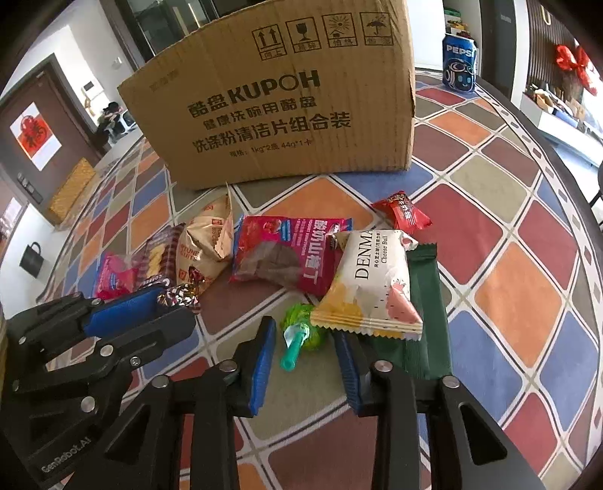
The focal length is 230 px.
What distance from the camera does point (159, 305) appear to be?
0.347ft

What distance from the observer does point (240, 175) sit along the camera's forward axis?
196 mm

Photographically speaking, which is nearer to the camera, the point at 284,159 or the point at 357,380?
the point at 357,380

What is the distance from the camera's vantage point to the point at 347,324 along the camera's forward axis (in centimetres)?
9.5

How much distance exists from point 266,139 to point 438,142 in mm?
168

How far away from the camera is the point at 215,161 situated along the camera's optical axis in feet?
0.60

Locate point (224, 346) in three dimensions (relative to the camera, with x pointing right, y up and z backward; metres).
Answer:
(-0.050, -0.054, -0.133)

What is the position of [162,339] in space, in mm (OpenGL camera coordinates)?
(-64, -36, -86)

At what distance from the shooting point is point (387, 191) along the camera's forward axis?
16.5cm

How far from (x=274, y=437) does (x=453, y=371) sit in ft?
0.33

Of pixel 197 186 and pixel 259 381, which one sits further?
pixel 197 186

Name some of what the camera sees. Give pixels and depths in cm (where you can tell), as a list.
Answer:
- dark green packet [426,302]: 10.9 cm
- green lollipop [302,324]: 10.7 cm
- Denma Cheese Ball packet [373,287]: 9.4 cm
- Pepsi can [460,68]
- small red candy [401,213]: 13.3 cm
- red packet [290,253]: 13.7 cm

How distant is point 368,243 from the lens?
4.21 inches

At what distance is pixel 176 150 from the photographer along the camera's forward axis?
0.17 meters

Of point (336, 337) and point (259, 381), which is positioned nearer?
point (259, 381)

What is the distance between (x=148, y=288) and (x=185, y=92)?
137mm

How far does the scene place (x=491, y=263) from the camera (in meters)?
0.12

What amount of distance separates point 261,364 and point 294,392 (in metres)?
0.04
